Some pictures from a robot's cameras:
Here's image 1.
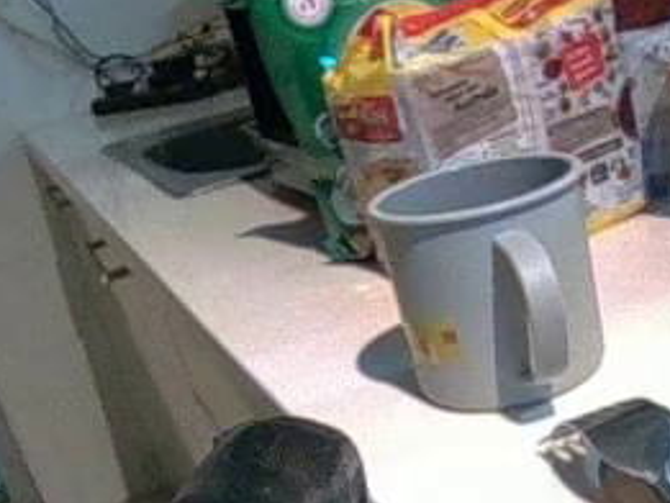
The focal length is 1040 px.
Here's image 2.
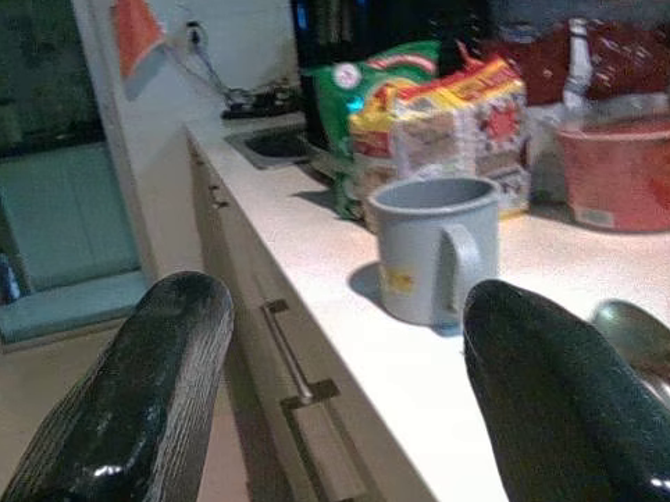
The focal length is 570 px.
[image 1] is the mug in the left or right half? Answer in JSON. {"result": "right"}
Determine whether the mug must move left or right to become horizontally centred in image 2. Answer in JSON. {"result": "left"}
